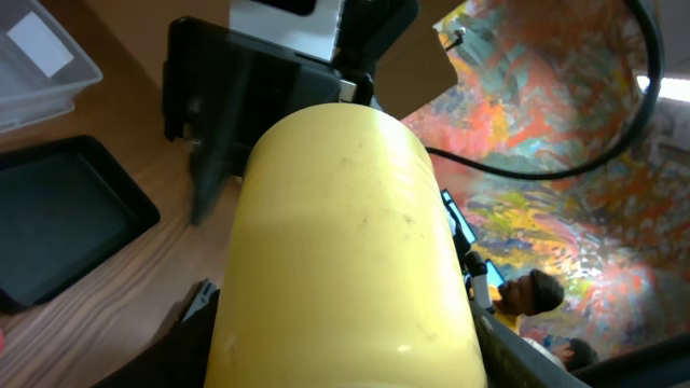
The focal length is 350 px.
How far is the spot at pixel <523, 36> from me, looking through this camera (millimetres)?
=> about 2338 millimetres
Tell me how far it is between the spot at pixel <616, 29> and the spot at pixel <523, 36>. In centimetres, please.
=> about 57 centimetres
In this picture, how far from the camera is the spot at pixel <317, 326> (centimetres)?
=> about 6 centimetres
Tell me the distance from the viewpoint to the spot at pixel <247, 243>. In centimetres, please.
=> about 8 centimetres
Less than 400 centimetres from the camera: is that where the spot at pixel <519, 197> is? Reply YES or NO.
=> YES
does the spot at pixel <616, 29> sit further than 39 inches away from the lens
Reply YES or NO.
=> YES
